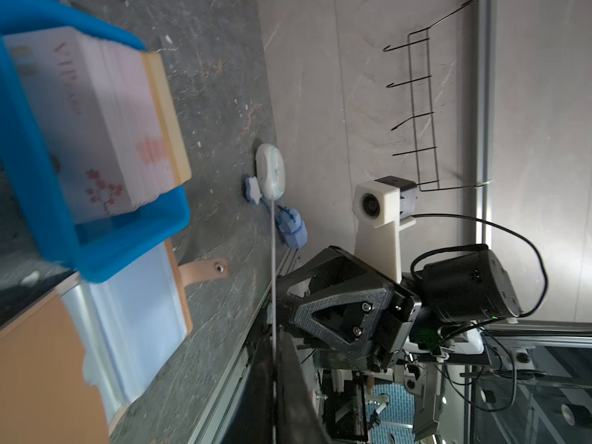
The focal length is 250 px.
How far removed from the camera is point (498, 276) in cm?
23.4

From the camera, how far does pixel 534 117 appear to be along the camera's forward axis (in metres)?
0.568

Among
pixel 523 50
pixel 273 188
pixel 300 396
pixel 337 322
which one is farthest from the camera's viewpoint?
pixel 523 50

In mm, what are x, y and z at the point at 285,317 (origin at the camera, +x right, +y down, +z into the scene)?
(-9, 69, 197)

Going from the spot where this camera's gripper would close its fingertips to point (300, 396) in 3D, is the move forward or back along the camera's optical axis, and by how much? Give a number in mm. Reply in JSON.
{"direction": "back", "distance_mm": 32}

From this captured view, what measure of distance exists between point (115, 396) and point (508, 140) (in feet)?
2.566

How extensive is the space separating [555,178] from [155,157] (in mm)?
795

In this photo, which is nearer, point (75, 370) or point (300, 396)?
point (300, 396)

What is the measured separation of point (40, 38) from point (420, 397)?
3.397 feet

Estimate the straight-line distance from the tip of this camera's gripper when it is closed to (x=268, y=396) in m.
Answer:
0.025

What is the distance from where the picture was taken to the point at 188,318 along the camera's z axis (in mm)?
245

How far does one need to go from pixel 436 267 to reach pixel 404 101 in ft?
1.574

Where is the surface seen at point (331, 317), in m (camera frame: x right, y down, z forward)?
(0.029, 0.075, 0.216)

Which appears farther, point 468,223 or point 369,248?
point 468,223

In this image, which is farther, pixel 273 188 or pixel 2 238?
pixel 273 188

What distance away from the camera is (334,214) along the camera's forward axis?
0.718 metres

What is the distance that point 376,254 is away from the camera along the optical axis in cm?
24.3

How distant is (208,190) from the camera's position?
30.5cm

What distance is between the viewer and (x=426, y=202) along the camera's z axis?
2.163 feet

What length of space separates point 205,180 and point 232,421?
27.3 centimetres

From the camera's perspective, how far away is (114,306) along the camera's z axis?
0.164 m

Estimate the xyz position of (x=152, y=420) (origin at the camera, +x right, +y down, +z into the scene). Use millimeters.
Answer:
(-119, 154, 202)

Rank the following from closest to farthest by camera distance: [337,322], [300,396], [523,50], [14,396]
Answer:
[300,396] → [14,396] → [337,322] → [523,50]

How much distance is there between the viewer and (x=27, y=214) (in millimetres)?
120

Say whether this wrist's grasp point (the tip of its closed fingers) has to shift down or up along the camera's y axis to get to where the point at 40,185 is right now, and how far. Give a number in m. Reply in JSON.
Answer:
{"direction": "up", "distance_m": 0.063}

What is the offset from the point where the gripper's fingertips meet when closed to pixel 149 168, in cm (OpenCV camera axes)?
(-8.5, -7.9, 5.2)

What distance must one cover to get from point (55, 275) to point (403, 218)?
25.6cm
